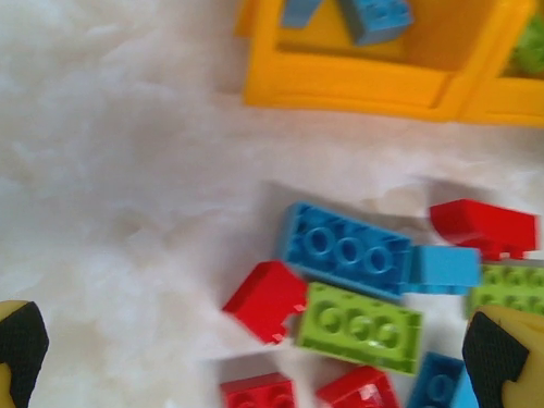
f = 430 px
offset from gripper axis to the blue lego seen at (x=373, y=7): Right by 69 millimetres, then up by 48 millimetres
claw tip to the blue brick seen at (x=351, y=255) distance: 131 millimetres
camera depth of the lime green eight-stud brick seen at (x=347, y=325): 213 millimetres
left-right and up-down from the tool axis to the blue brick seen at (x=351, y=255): Right by 50 millimetres, then down by 61 millimetres
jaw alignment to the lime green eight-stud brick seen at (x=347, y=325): Right by 47 millimetres, then down by 92 millimetres
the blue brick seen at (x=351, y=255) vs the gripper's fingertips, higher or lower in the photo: Higher
